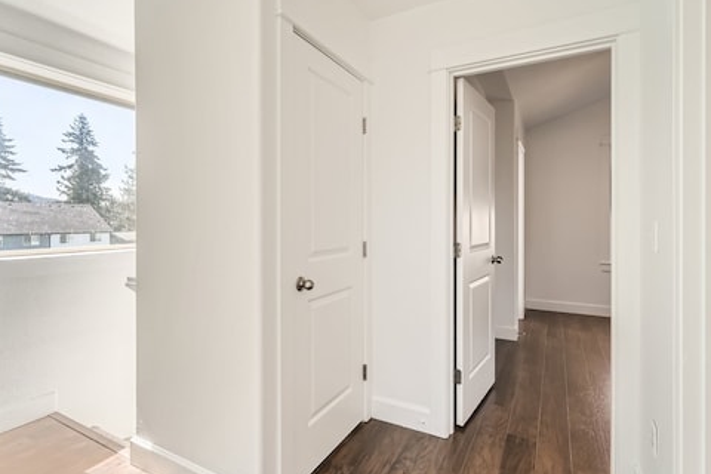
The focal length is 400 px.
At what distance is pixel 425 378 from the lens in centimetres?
229

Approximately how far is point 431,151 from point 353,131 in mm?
449

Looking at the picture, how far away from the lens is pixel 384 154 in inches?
92.8

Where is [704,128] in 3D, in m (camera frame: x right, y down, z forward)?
(1.00, -0.31, 1.17)

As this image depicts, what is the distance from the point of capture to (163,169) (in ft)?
5.96

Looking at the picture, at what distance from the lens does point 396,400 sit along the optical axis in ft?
7.82

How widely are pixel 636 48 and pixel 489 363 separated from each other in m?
2.01

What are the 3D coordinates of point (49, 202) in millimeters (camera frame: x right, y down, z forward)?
(-1973, -227, 2527)

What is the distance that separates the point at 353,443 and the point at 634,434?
131 cm

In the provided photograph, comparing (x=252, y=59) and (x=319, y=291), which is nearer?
(x=252, y=59)

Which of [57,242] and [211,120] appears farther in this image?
[57,242]

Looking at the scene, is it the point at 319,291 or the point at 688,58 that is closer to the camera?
the point at 688,58

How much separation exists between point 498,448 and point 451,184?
4.63ft

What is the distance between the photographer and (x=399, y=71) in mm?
2304

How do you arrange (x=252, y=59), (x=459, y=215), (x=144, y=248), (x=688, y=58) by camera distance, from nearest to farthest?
(x=688, y=58) < (x=252, y=59) < (x=144, y=248) < (x=459, y=215)

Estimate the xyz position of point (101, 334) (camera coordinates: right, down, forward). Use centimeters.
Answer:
(-177, 67, 276)

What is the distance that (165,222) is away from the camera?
1820 mm

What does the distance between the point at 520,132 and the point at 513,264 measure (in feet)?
5.14

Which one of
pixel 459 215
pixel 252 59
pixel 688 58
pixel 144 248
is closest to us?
pixel 688 58

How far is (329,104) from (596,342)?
3.53 meters

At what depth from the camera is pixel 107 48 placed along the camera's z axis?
274 centimetres

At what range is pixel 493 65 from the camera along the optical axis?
208 cm

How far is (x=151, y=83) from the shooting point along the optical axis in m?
1.86
